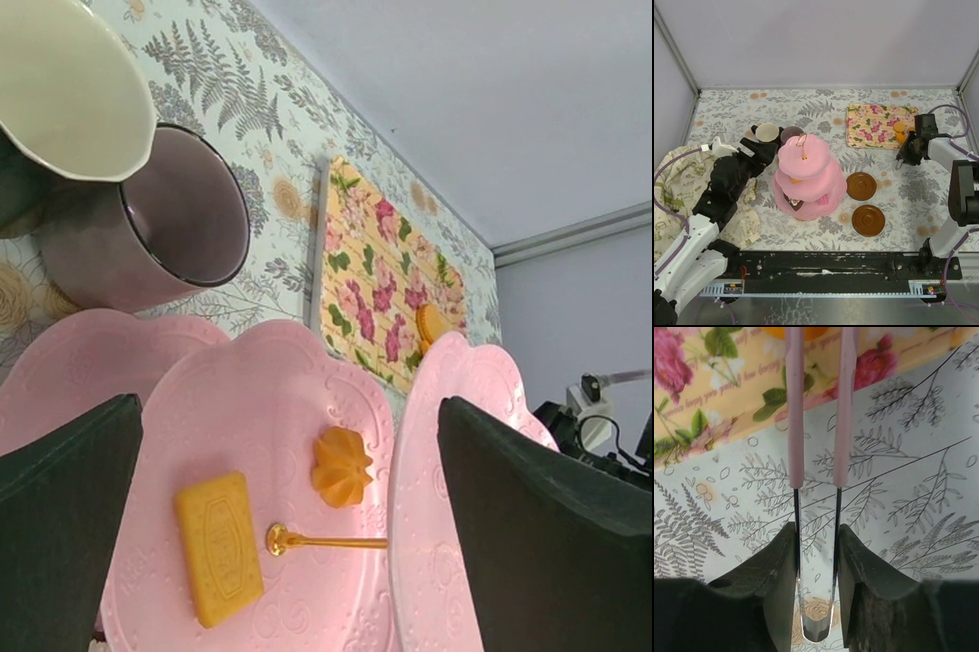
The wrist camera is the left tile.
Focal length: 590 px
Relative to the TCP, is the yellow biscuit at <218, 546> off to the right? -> no
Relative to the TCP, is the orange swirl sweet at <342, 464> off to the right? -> yes
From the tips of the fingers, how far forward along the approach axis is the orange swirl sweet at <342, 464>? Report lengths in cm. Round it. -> Still 6cm.
